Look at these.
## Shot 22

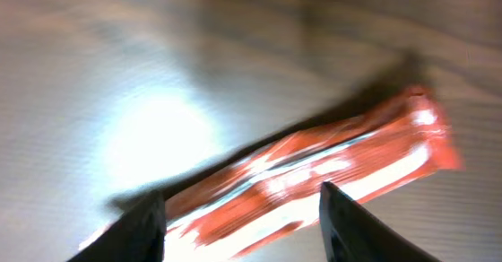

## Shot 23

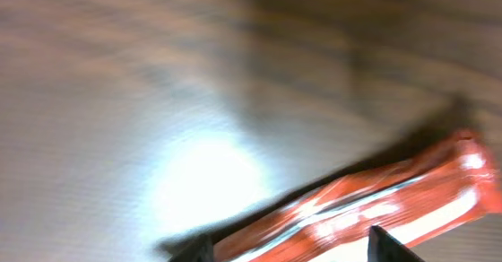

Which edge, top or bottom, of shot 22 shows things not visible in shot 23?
bottom
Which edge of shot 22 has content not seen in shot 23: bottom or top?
bottom
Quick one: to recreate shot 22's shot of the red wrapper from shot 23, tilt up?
no
